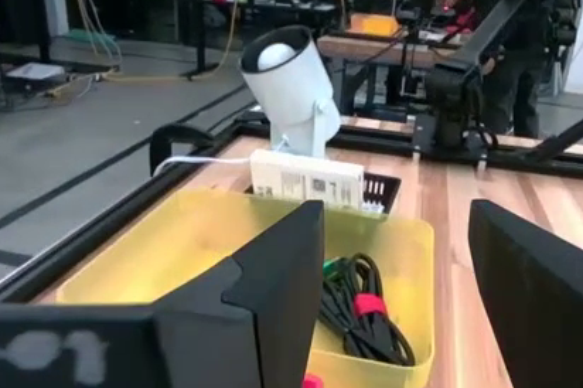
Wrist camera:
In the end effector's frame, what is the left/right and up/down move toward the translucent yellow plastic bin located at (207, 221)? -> Left 16.9 centimetres, down 18.2 centimetres.
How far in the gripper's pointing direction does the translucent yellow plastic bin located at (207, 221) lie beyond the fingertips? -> ~31.8 centimetres.
